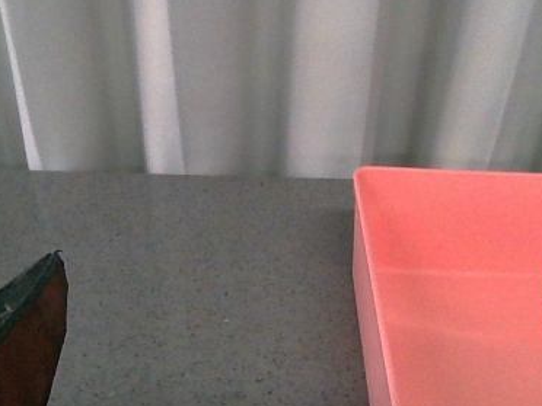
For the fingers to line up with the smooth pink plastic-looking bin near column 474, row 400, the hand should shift 14.9 centimeters to the right.
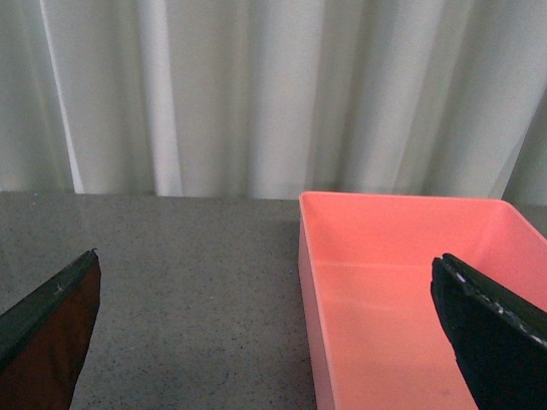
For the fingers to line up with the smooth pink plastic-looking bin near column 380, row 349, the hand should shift 15.0 centimeters to the right.
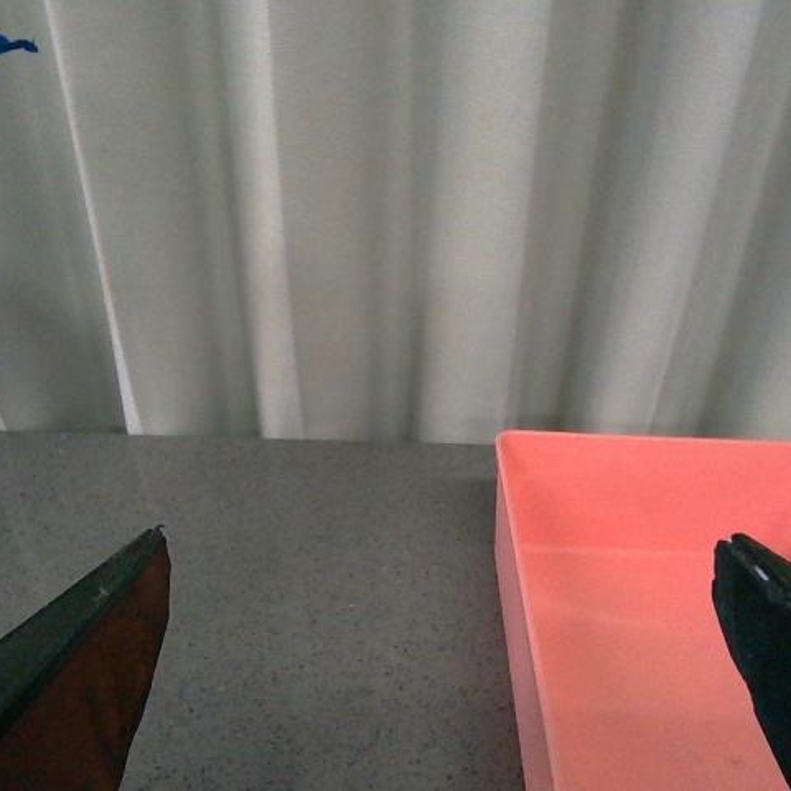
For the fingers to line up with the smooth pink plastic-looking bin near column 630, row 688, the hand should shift 15.1 centimeters to the right.
